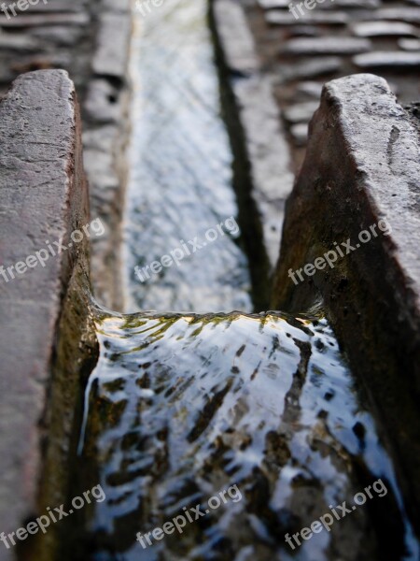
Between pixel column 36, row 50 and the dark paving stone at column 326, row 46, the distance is 17.6 inches.
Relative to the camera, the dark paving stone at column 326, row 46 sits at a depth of 61.7 inches.
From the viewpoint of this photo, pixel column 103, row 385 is 31.6 inches away.
